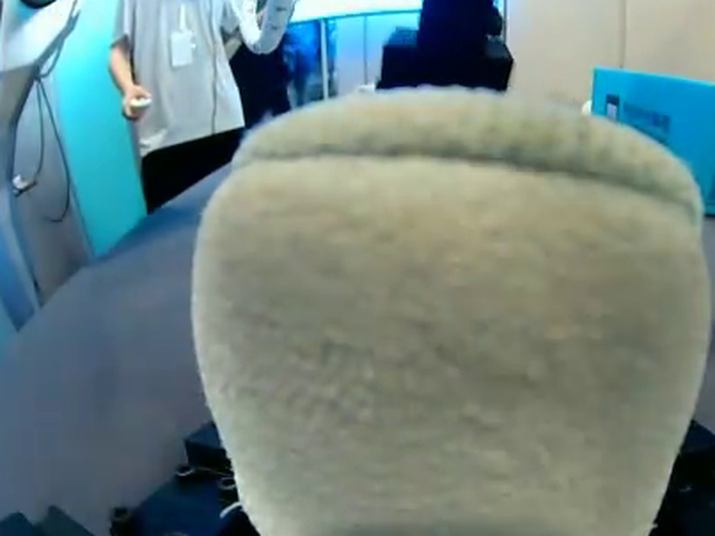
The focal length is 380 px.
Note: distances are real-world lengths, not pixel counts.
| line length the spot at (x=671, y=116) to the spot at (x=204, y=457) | 47.9 centimeters |
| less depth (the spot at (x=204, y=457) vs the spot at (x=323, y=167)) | the spot at (x=323, y=167) |
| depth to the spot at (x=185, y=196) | 49.0 centimeters |
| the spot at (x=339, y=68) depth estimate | 191.1 centimeters |
